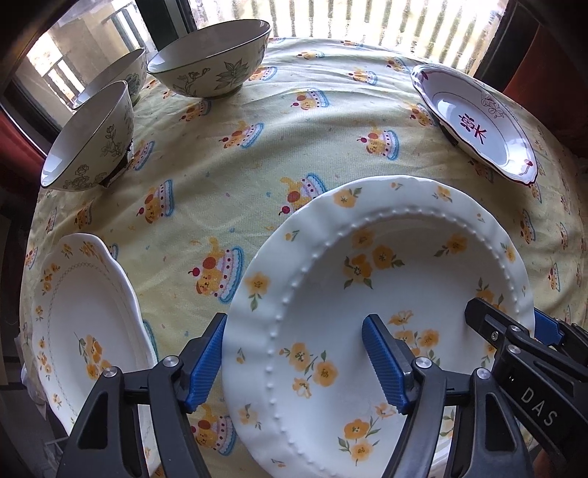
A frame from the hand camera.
Prompt: Work out how much farther point <251, 216> lies from the camera than point <361, 288> does. (in cm)
Response: 2.6 centimeters

Prompt: Checking: how far is point <217, 150> from my camera right now?
(a) 16.5 centimeters (b) 10.9 centimeters
Response: a

Prompt: Work out how far point <410, 254> is from the camera's viewpoint.
(a) 56.8 centimeters (b) 12.5 centimeters (c) 5.9 centimeters (d) 26.7 centimeters
Response: b

Prompt: Which of these two is further from the camera: point <401, 98>, point <327, 321>?
(a) point <401, 98> (b) point <327, 321>
Response: a

Prompt: What's the depth of point <462, 110> in this frame?
(a) 52.7 centimeters (b) 30.1 centimeters (c) 17.2 centimeters
Response: c

Prompt: How far from point <327, 321> is point <410, 254>?
(a) 2.8 centimeters (b) 4.3 centimeters (c) 6.4 centimeters
Response: c

